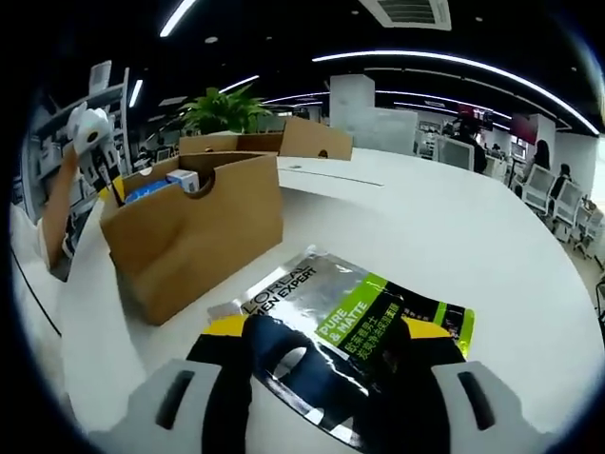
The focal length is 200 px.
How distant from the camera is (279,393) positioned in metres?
0.080

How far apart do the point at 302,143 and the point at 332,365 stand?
192mm

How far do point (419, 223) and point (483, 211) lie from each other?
7.79 inches

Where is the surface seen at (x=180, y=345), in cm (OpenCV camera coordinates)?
(-8.8, 8.2, 10.3)

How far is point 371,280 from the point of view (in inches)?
6.01

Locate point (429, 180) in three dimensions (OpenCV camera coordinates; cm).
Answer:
(33.1, -12.5, 43.9)

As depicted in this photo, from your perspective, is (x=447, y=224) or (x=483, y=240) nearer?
(x=483, y=240)

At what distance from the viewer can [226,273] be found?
0.165 meters

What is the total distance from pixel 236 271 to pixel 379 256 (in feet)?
0.449

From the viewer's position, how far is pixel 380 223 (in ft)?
0.800

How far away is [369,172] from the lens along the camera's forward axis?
0.477 m

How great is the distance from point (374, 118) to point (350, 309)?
1115 mm

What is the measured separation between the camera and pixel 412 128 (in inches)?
32.47

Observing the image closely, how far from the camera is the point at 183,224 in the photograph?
0.121 metres

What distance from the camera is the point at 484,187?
1.414 feet

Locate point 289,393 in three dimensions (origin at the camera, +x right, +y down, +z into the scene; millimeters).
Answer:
(-9, 90, 80)

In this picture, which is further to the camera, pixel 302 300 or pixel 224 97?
pixel 224 97

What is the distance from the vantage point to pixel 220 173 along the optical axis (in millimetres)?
134

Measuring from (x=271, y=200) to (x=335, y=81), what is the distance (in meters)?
5.630

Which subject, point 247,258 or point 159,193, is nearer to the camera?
point 159,193

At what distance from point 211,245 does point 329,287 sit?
9.8cm

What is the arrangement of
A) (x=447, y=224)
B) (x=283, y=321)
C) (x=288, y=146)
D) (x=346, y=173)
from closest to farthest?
(x=283, y=321), (x=288, y=146), (x=447, y=224), (x=346, y=173)

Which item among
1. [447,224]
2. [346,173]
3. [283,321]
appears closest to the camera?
[283,321]
